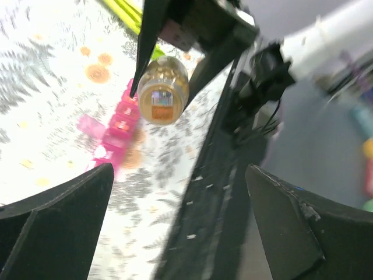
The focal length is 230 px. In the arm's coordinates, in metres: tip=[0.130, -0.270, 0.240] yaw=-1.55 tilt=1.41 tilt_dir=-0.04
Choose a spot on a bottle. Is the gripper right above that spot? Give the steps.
Bottle: at (163, 88)
Where the gripper would land: (126, 225)
Error right in the image ~ -0.011 m (as if seen from straight overhead; perspective puts the point's pixel right of the landing spot)
Error up in the image ~ 0.074 m
Image right, in the arm's axes = (cos(yaw), sin(yaw)) = (cos(-1.55), sin(-1.55)) = (0.021, -1.000)
Image up, in the arm's axes = (-sin(yaw), cos(yaw)) = (1.000, 0.021)
Move = error right * image right + error up * image up = -0.011 * (0.021, -1.000) + 0.074 * (1.000, 0.021) = (0.074, 0.013) m
New position = tip + move = (0.130, -0.270) + (0.074, 0.013) = (0.204, -0.257) m
Length of the move = sqrt(0.074**2 + 0.013**2) = 0.075 m
Lined up (within 0.02 m)? 0.075 >= 0.02, so no
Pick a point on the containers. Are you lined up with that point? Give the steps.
Containers: at (118, 129)
Where the gripper would land: (126, 225)
Error right in the image ~ -0.034 m
Error up in the image ~ 0.139 m
Image right, in the arm's axes = (cos(yaw), sin(yaw)) = (cos(-1.55), sin(-1.55)) = (0.021, -1.000)
Image up, in the arm's axes = (-sin(yaw), cos(yaw)) = (1.000, 0.021)
Move = error right * image right + error up * image up = -0.034 * (0.021, -1.000) + 0.139 * (1.000, 0.021) = (0.138, 0.037) m
New position = tip + move = (0.130, -0.270) + (0.138, 0.037) = (0.268, -0.233) m
Length of the move = sqrt(0.138**2 + 0.037**2) = 0.143 m
Lined up (within 0.02 m)? 0.143 >= 0.02, so no
